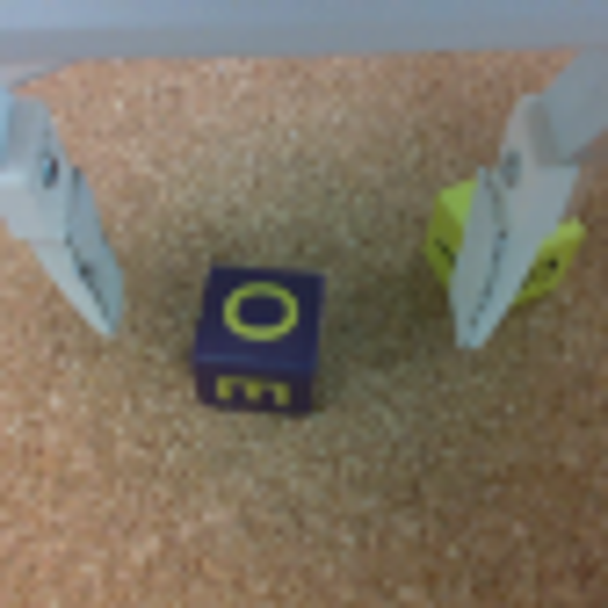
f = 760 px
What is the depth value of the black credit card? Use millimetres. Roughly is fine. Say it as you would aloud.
not visible

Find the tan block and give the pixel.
not in frame

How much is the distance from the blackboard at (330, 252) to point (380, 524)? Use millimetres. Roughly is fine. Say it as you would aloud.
not in frame

